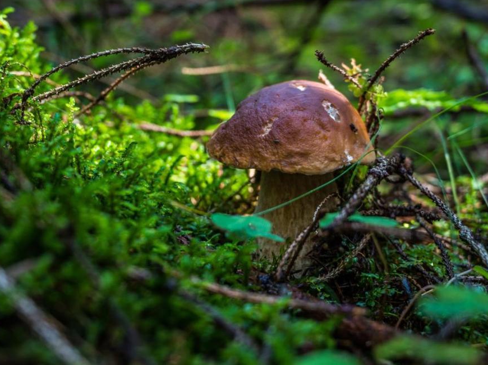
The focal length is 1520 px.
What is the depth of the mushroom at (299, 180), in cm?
79.6
